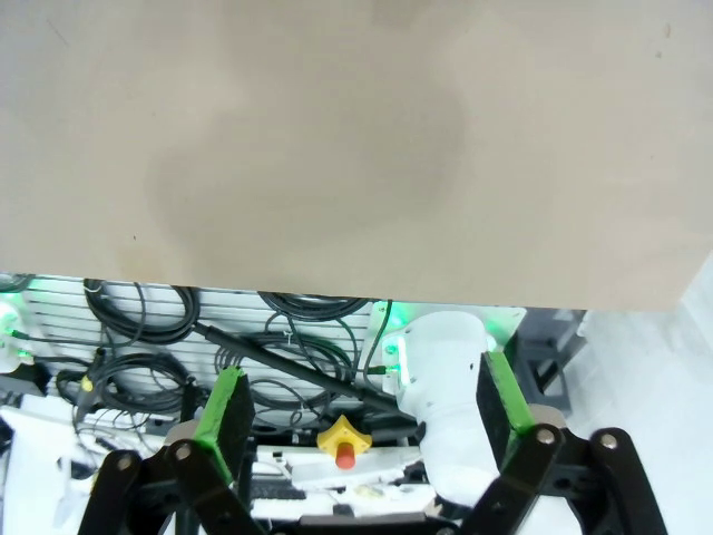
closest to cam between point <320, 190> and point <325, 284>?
point <320, 190>
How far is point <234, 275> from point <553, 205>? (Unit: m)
0.265
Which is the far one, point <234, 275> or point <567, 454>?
point <234, 275>
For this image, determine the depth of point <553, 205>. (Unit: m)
0.291
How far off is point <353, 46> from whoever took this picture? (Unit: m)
0.208
